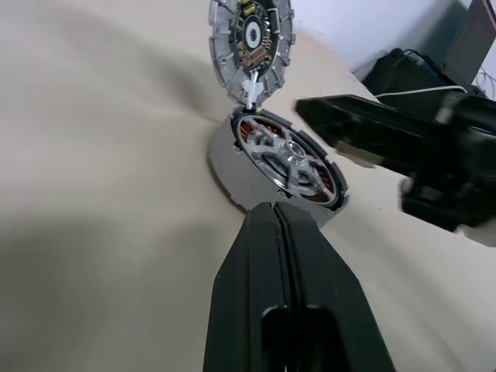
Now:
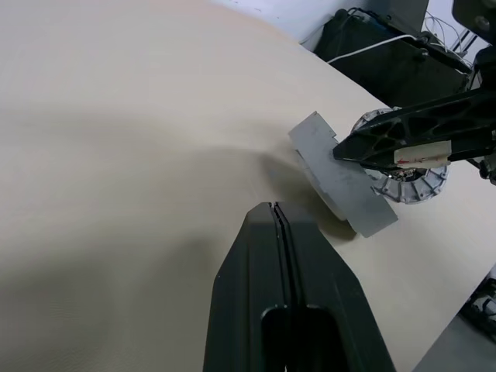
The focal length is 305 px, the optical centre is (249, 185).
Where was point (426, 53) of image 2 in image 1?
hidden
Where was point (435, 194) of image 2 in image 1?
moved
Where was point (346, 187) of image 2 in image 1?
moved
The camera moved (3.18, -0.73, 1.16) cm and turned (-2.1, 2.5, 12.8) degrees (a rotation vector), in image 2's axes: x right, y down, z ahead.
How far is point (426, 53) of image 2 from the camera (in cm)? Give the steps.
Same point in image 1: hidden, so can't triangulate
Depth ≈ 85.1 cm
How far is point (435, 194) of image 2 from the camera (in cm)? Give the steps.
Same point in image 1: it moved, so can't triangulate
Depth ≈ 19.6 cm
